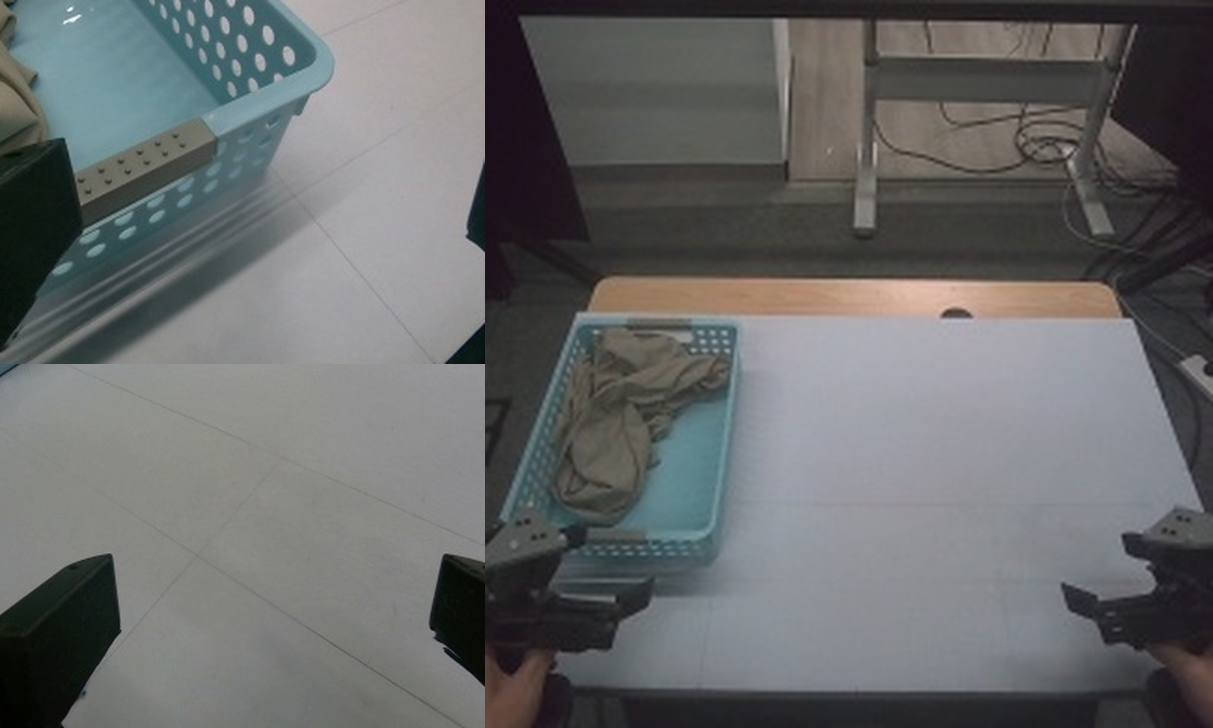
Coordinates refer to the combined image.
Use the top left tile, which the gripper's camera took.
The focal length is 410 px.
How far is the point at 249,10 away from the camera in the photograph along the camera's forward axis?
18.8cm

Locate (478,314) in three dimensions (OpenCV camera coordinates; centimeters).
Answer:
(11.9, 6.7, 20.1)

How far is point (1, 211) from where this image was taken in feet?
0.217

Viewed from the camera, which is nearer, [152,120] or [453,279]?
[453,279]

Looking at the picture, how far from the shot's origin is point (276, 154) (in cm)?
23.6

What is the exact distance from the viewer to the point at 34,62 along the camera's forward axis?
0.806 ft

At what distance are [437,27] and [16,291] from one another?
1.135ft

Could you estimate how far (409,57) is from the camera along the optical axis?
296 mm

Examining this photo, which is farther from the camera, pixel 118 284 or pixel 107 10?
pixel 107 10

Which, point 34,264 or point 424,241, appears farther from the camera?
point 424,241

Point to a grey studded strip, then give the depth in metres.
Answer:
(148, 163), 0.124 metres

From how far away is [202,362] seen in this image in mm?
176

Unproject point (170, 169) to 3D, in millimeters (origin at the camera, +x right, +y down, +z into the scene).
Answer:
(-23, -4, 130)

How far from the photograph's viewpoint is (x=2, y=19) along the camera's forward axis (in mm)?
237

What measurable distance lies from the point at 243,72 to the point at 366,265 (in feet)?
0.390

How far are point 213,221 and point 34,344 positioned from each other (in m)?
0.097

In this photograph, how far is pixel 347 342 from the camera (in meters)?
0.187

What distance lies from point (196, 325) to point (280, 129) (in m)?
0.099
